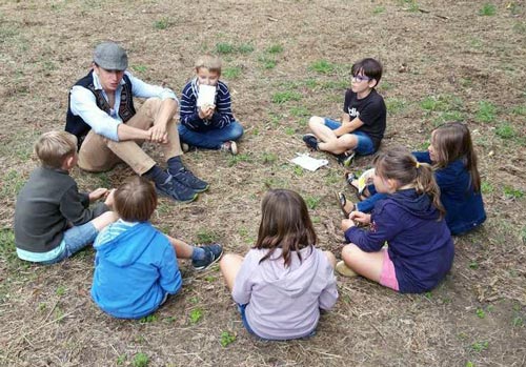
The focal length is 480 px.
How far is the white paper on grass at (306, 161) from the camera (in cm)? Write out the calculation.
Edges: (289, 161), (328, 162)
Actual size ≈ 40.5 cm
Size in pixels = √((328 − 289)² + (162 − 161)²) = 39 px
Distance from the camera = focal length × actual size ÷ size in pixels = 480 × 40.5 ÷ 39 = 498.5 cm
